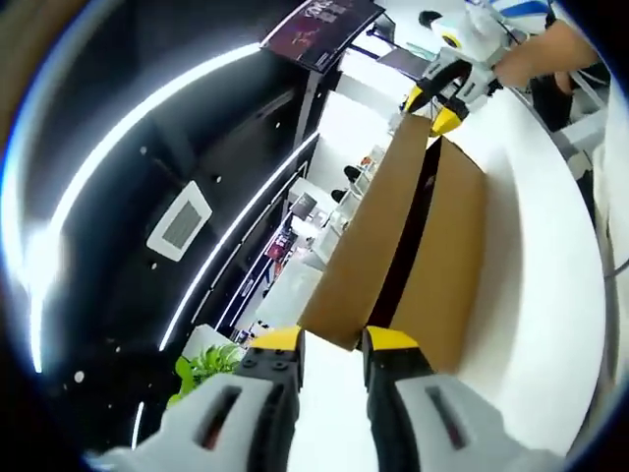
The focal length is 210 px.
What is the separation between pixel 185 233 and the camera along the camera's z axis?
2276mm

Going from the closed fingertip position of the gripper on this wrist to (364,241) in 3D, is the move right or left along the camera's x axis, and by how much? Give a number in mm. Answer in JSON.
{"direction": "right", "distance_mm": 27}

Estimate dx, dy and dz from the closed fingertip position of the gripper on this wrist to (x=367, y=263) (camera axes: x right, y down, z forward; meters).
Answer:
(0.029, -0.034, 0.015)

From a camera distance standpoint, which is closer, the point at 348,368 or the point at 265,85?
the point at 348,368

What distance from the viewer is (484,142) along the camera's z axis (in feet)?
0.780

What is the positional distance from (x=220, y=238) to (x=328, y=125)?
156.86 inches

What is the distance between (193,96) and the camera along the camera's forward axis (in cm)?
149.8

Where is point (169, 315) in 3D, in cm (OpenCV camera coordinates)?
(-274.1, 131.2, 259.1)

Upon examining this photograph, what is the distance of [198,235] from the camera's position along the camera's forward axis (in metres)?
2.859

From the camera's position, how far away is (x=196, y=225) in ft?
8.108

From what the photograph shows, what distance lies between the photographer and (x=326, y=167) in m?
6.000

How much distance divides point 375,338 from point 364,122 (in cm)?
554.1

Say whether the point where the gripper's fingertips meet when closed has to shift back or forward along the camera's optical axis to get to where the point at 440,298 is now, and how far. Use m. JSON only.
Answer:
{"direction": "forward", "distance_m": 0.034}

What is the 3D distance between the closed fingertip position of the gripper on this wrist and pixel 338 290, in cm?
2.0

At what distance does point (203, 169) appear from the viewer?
2367mm

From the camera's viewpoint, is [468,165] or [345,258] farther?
[468,165]

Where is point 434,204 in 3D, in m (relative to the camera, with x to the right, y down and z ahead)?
(0.105, -0.034, 0.185)

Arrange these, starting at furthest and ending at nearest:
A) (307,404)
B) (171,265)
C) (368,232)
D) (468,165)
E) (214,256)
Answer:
1. (214,256)
2. (171,265)
3. (307,404)
4. (468,165)
5. (368,232)

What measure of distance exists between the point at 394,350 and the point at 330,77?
556.7cm

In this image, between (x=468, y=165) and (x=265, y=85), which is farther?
(x=265, y=85)

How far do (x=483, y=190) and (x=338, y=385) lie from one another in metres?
0.406

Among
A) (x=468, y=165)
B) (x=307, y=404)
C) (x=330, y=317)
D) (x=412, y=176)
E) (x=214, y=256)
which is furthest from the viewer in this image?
(x=214, y=256)

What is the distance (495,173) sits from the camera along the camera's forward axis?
195mm

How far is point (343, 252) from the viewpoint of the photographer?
14.1 centimetres

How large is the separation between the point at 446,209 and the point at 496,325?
0.125m

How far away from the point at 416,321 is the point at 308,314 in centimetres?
8.8

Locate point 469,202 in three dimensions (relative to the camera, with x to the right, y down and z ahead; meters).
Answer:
(0.165, -0.043, 0.200)
